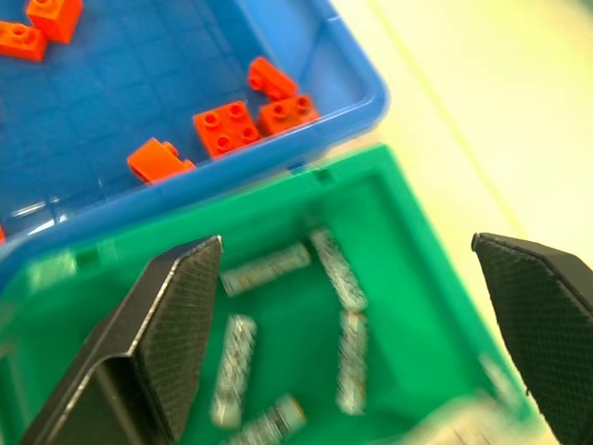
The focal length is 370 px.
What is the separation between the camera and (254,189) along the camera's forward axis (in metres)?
0.140

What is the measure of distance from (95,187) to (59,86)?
7.5 cm

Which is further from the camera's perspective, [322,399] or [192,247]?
[322,399]

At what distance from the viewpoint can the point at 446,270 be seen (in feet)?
0.476

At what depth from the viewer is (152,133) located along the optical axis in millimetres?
224

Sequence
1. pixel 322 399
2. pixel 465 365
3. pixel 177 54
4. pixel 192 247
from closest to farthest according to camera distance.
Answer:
pixel 192 247
pixel 465 365
pixel 322 399
pixel 177 54

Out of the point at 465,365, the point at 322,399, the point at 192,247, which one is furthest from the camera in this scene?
the point at 322,399

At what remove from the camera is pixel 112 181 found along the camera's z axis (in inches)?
8.25

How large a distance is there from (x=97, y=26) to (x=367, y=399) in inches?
11.26

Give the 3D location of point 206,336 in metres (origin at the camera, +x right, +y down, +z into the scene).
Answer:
(-0.020, 0.026, 0.084)

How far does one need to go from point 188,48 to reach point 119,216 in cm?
16.4

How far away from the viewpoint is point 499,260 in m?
0.087

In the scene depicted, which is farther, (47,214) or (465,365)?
(47,214)

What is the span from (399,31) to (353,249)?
0.638ft

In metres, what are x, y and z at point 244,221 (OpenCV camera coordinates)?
(-0.018, 0.000, 0.141)

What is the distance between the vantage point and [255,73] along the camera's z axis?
237 millimetres

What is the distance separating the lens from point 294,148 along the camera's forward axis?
0.522ft

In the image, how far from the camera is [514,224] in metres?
0.251

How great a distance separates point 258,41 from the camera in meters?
0.259

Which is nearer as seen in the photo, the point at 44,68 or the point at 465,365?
the point at 465,365

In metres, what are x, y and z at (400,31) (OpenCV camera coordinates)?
(0.084, -0.148, 0.281)

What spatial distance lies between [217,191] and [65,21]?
7.19 inches

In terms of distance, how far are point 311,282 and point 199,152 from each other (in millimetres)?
103
